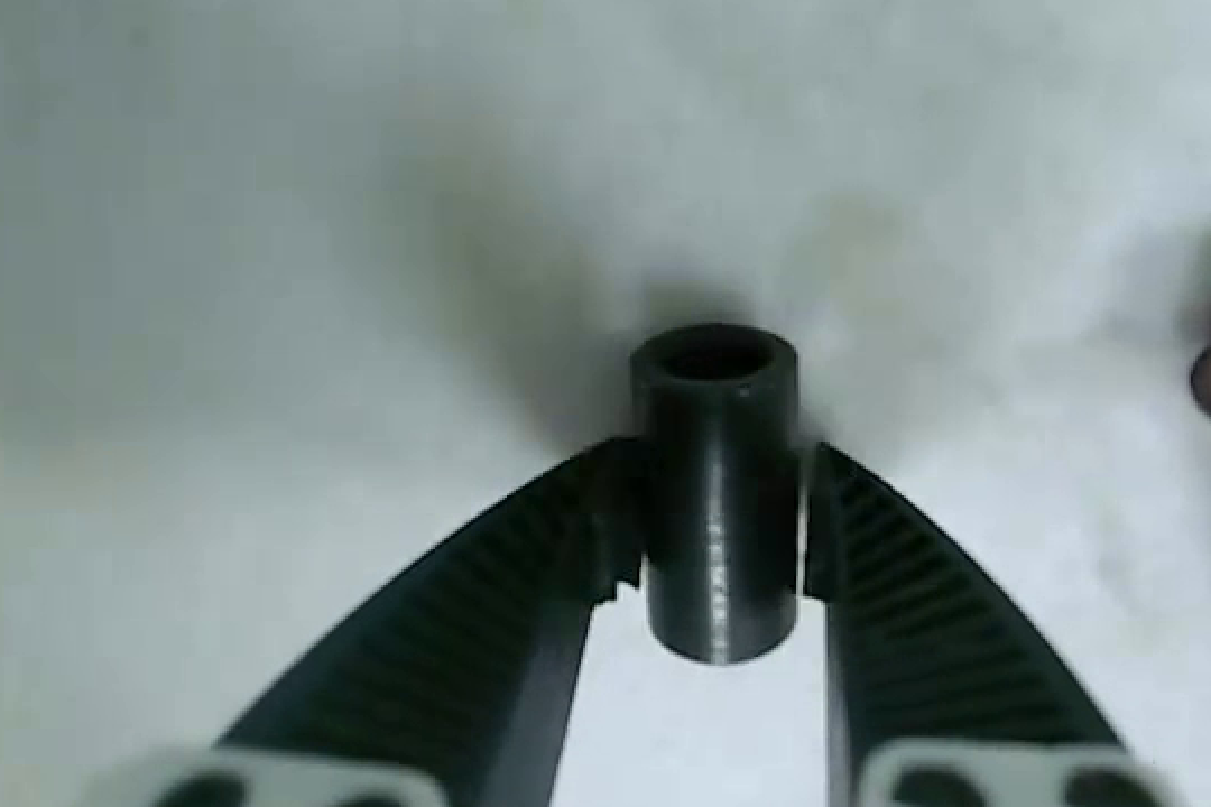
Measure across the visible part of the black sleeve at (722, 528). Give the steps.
True span ≈ 4.6 cm
Opposite edges: (711, 323), (730, 661)
Span in pixels = sqrt((730 - 711)^2 + (661 - 323)^2) = 339 px
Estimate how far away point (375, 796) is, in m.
0.075
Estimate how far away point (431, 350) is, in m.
0.134
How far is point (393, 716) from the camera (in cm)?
8.9
